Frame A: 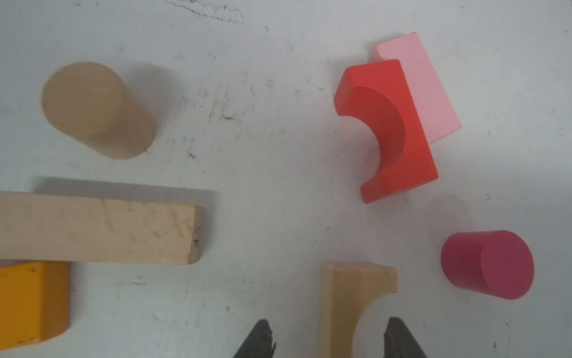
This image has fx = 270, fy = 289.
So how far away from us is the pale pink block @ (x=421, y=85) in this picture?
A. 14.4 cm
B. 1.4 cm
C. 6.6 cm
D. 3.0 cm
A. 14.4 cm
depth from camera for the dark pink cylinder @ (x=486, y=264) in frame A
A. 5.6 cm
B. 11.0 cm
B. 11.0 cm
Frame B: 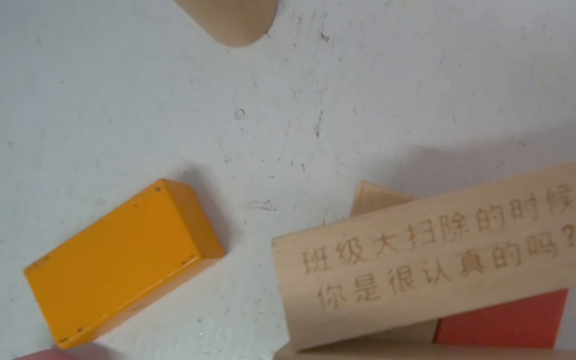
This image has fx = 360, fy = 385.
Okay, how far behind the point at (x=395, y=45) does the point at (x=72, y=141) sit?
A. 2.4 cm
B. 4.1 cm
B. 4.1 cm
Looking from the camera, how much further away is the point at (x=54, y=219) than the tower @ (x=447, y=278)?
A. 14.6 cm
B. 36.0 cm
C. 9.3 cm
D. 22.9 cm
C. 9.3 cm
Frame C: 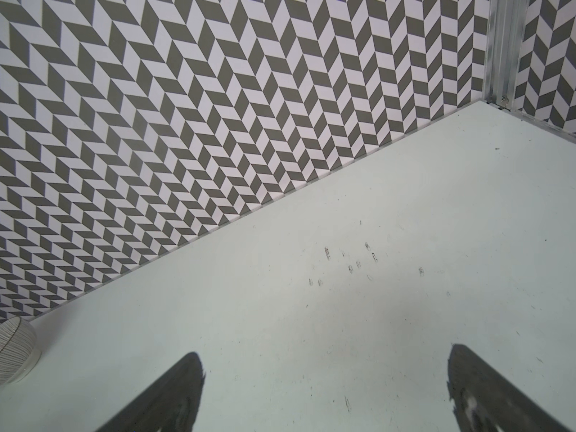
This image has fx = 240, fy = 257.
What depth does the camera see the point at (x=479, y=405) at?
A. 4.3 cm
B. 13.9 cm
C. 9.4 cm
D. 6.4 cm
D. 6.4 cm
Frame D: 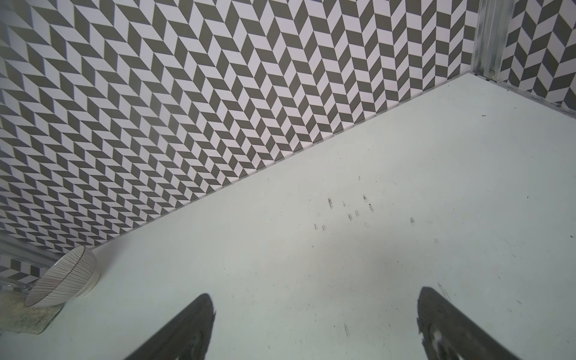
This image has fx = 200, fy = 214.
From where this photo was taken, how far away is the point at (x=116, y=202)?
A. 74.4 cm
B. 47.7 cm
B. 47.7 cm
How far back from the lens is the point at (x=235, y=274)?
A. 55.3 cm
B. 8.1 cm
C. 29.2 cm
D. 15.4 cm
C. 29.2 cm
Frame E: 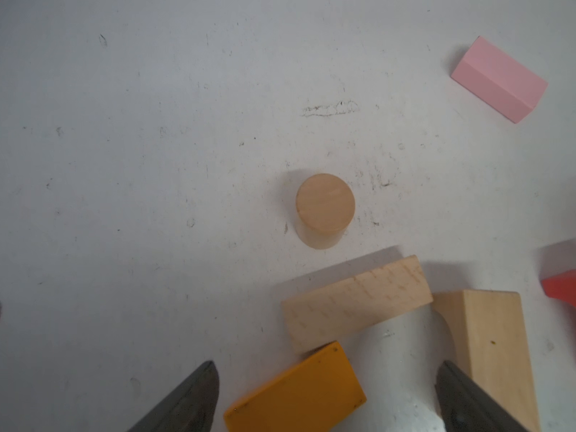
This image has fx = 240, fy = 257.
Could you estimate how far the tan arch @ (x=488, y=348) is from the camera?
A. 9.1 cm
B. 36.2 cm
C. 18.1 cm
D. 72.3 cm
A. 9.1 cm
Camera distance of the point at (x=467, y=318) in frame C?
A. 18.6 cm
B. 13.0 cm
A. 18.6 cm
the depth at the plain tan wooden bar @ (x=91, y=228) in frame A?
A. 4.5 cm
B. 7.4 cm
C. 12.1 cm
C. 12.1 cm
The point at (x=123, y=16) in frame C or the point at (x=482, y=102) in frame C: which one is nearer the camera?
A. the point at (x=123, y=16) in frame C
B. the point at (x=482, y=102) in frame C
A. the point at (x=123, y=16) in frame C
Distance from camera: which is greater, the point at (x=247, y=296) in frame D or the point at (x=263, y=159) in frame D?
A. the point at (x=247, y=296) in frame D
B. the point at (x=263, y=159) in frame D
B. the point at (x=263, y=159) in frame D
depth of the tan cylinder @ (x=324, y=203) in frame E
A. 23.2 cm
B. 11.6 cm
B. 11.6 cm
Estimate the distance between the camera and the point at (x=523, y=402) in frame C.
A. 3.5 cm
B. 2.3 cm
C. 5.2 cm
C. 5.2 cm
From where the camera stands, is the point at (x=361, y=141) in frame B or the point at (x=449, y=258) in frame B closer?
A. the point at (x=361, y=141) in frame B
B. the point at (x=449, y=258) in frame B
B. the point at (x=449, y=258) in frame B
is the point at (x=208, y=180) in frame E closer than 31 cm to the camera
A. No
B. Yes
B. Yes
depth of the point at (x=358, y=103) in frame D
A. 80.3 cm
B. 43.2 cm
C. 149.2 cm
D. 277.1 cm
B. 43.2 cm
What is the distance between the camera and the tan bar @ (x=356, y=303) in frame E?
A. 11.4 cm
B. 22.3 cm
A. 11.4 cm
